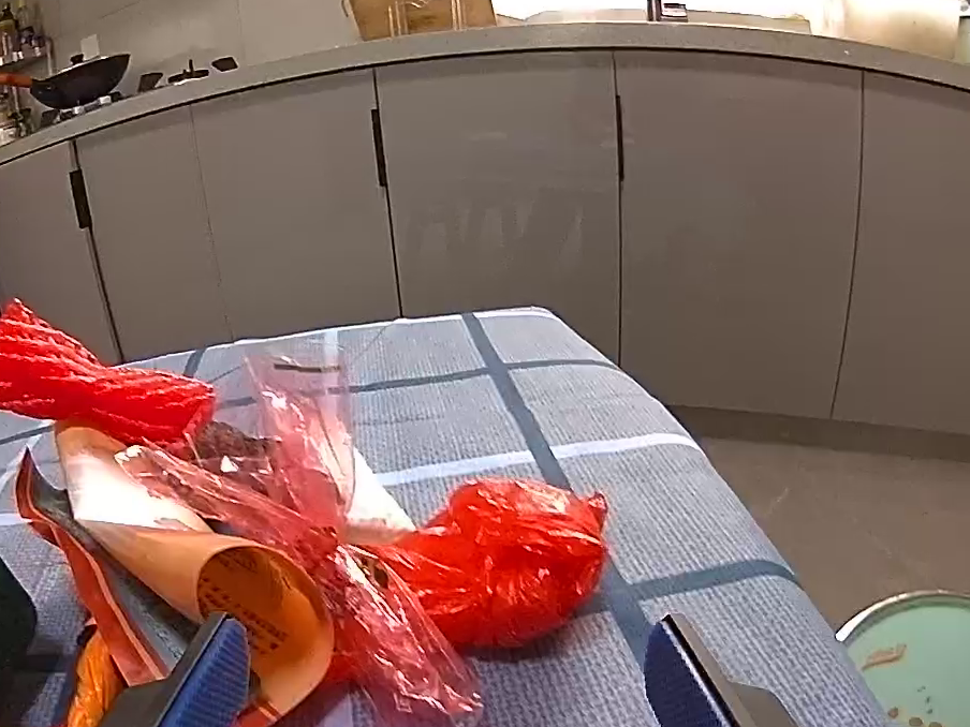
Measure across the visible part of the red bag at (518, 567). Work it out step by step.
Actual size ≈ 5.8 cm
Endpoints: (461, 486), (559, 624)
Size in the image = √((559 - 461)² + (624 - 486)²) = 169 px
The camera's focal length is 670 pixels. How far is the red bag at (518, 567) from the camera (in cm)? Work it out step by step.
Distance from the camera = focal length × actual size / size in the image = 670 × 5.8 / 169 = 23.0 cm
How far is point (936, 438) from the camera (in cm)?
104.4
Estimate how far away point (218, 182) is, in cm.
125.2
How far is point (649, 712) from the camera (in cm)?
18.8
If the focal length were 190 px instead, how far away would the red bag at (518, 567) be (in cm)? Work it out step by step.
Distance from the camera = focal length × actual size / size in the image = 190 × 5.8 / 169 = 6.5 cm
